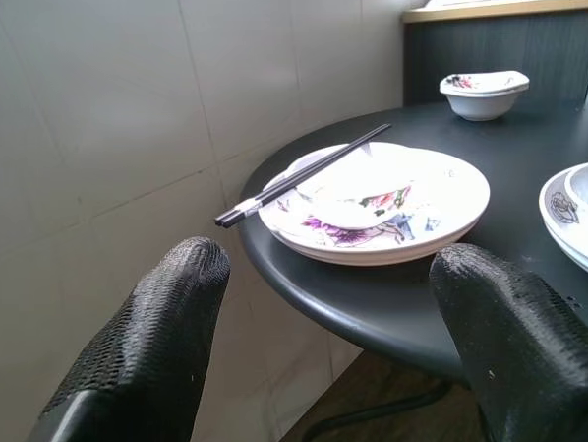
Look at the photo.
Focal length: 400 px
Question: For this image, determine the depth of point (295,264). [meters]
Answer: 0.360 m.

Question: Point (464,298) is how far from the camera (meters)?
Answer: 0.087 m.

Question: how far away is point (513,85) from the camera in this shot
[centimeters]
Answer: 59.4 cm.

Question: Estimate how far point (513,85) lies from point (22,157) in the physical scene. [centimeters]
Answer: 66.1 cm.

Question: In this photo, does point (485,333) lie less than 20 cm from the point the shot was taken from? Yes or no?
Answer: Yes.

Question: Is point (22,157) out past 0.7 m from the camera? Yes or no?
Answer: No.

